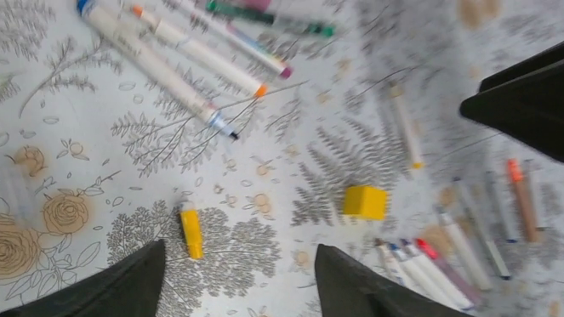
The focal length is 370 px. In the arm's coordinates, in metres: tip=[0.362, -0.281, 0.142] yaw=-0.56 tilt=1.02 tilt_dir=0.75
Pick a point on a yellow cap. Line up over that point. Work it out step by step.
Yellow cap: pixel (191, 234)
Spot straight below the gripper: (171, 248)
Offset right in the picture ~ 0.011 m
Offset up in the picture ~ 0.011 m
Picture right, in the arm's axes = (cos(yaw), sin(yaw)) = (cos(-0.56), sin(-0.56)) = (0.847, -0.531)
Picture up, in the arm's axes = (-sin(yaw), cos(yaw)) = (0.531, 0.847)
Move = offset right * picture right + offset up * picture up = 0.011 * (0.847, -0.531) + 0.011 * (0.531, 0.847) = (0.015, 0.003) m
Target = tip + move = (0.362, -0.281) + (0.015, 0.003) = (0.377, -0.278) m
Length of the move = sqrt(0.015**2 + 0.003**2) = 0.015 m
Lined up before moving (within 0.02 m)? 0.015 < 0.02, so yes
